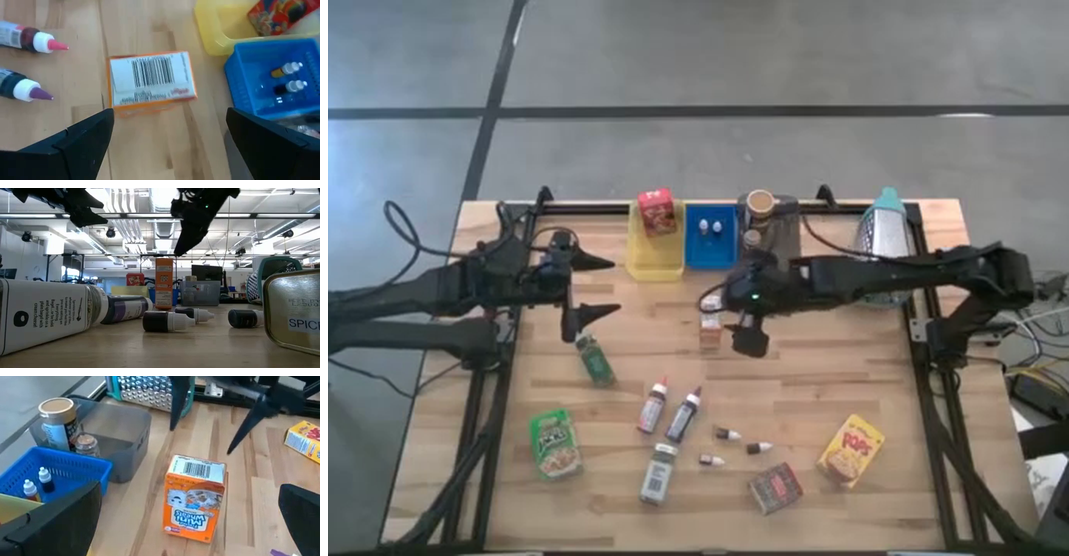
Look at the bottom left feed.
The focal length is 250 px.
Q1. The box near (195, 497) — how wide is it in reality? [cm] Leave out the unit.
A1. 7.2

